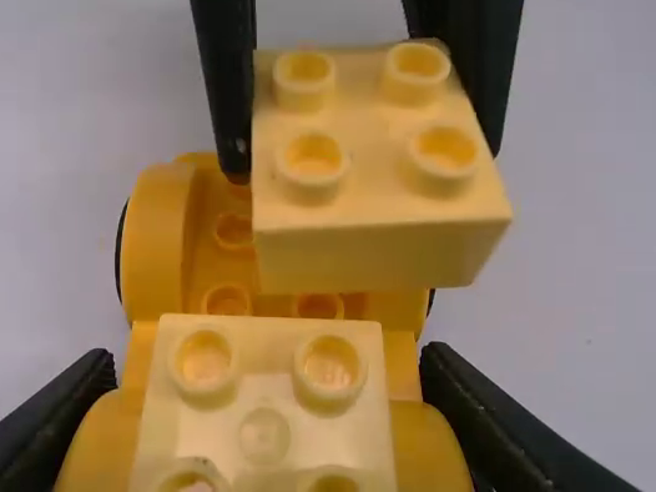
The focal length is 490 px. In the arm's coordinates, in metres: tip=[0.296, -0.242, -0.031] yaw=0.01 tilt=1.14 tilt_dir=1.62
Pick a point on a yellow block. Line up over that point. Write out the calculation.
Yellow block: at (188, 261)
Spot straight below the gripper: (270, 373)
Gap right in the picture ≈ -0.013 m
Gap up in the picture ≈ 0.014 m
Picture right, in the arm's axes = (cos(yaw), sin(yaw)) = (cos(0.01), sin(0.01)) = (1.000, 0.010)
Picture up, in the arm's axes = (-sin(yaw), cos(yaw)) = (-0.010, 1.000)
Move = gap right · picture right + gap up · picture up = -0.013 · (1.000, 0.010) + 0.014 · (-0.010, 1.000) = (-0.013, 0.014) m
Target = tip + move = (0.296, -0.242) + (-0.013, 0.014) = (0.283, -0.228) m
Length of the move = √((-0.013)² + 0.014²) = 0.019 m
Lined up before the move (within 0.02 m)? 0.019 < 0.02, so yes
